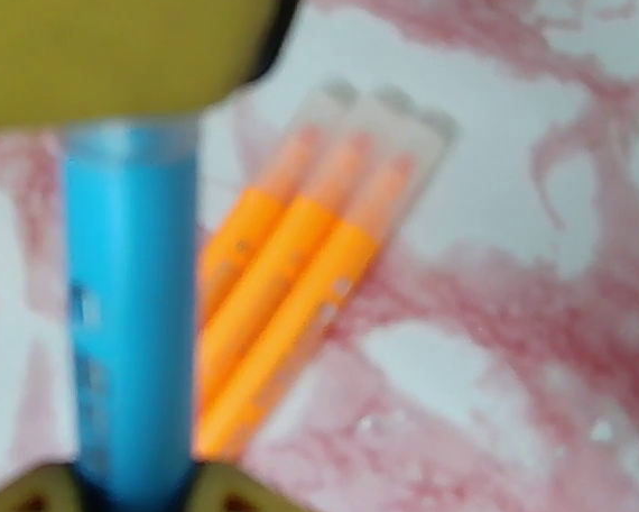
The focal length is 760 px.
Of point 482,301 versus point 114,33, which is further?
point 482,301

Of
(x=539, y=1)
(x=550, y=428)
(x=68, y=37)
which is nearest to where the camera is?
(x=68, y=37)

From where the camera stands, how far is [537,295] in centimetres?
20.9

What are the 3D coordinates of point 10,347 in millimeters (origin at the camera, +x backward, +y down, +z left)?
(-254, 35, 109)

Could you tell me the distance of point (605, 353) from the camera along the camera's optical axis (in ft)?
0.66

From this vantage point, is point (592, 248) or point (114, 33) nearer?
point (114, 33)

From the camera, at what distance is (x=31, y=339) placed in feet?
0.83

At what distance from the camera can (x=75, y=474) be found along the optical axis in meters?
0.09

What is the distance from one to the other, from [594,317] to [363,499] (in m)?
0.08

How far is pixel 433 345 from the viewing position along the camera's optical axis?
0.704 ft

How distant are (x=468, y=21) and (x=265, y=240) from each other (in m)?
0.09

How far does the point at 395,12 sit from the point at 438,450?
136 mm

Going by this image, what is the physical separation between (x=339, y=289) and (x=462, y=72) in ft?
0.25

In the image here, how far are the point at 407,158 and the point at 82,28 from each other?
174 millimetres

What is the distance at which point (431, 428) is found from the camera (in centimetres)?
21.1

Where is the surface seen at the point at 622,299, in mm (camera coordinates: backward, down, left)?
(-201, 15, -88)

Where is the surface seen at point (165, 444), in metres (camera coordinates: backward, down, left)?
(-0.084, 0.022, 0.017)

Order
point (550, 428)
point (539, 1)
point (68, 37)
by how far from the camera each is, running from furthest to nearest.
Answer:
point (539, 1), point (550, 428), point (68, 37)

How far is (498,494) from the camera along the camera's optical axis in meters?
0.20

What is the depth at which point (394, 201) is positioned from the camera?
0.22m

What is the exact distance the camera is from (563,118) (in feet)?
0.70

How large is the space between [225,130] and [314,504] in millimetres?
124
